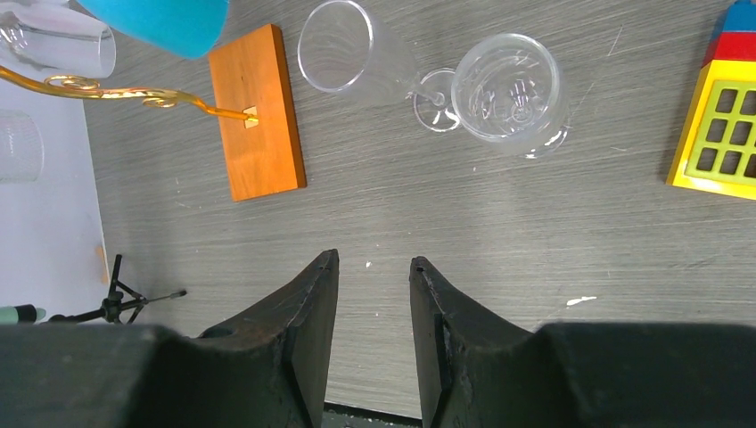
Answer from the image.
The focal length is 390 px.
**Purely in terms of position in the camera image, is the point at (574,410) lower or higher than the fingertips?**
The point at (574,410) is lower in the camera image.

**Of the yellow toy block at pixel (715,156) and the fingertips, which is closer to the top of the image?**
The yellow toy block at pixel (715,156) is closer to the top edge than the fingertips.

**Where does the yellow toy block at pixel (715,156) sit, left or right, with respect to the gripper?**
My answer: right.

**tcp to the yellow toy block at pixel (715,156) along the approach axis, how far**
0.137 metres ahead.

